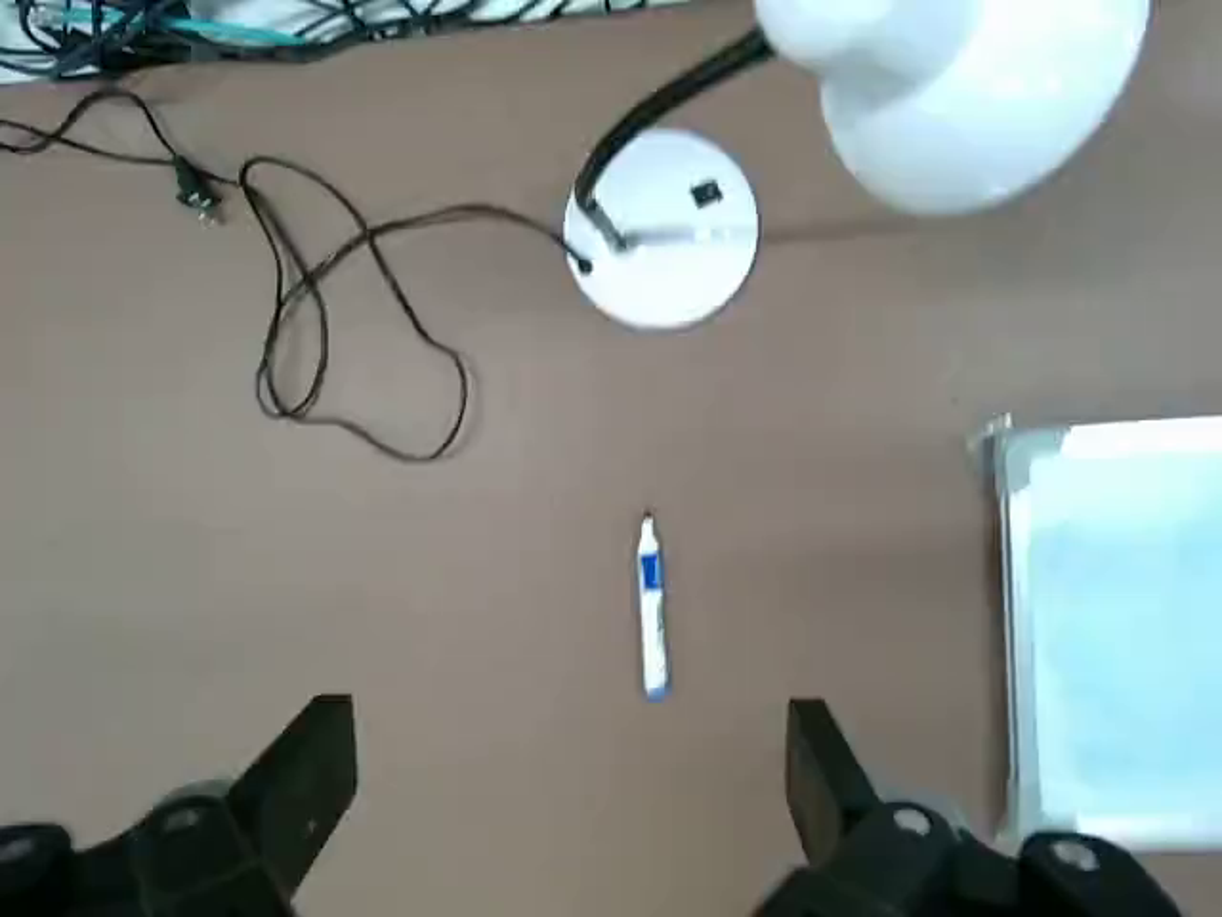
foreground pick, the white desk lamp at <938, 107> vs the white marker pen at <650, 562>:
the white desk lamp
